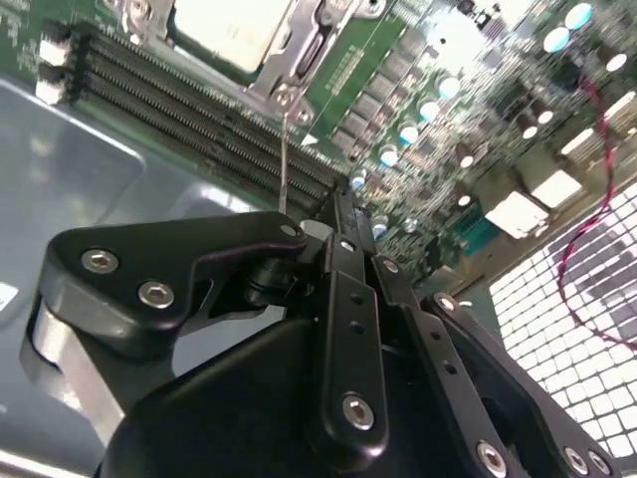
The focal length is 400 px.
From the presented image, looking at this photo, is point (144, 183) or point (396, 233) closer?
point (144, 183)

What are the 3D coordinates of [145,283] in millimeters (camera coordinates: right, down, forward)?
(-32, 9, 73)

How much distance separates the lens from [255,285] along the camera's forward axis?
11.0 cm

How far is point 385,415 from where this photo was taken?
0.217 ft

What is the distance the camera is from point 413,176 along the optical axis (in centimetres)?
20.6

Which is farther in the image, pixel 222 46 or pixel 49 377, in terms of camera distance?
pixel 222 46

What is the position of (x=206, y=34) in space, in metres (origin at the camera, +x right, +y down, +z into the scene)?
(-0.047, -0.085, 0.166)

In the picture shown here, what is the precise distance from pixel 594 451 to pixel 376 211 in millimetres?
153

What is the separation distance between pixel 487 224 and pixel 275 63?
133mm

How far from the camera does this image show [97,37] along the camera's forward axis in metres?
0.177

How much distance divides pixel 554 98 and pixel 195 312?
0.172 metres

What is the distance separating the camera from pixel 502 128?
0.183 m

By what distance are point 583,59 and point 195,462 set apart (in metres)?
0.194

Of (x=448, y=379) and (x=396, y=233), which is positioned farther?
(x=396, y=233)

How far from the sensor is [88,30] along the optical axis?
0.570 ft

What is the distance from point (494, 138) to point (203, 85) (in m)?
0.141

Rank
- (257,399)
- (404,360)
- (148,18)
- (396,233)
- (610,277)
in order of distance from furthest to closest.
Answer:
(396,233), (148,18), (610,277), (404,360), (257,399)

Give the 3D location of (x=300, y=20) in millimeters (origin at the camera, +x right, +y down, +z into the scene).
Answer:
(-7, -87, 159)

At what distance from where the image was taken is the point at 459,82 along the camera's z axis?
0.566 feet

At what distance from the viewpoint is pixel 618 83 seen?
6.27 inches

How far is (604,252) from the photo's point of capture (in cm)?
14.8

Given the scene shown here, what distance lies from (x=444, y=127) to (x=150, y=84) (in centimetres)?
14.3

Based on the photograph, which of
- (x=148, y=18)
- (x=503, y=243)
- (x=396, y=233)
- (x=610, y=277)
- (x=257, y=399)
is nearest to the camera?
(x=257, y=399)
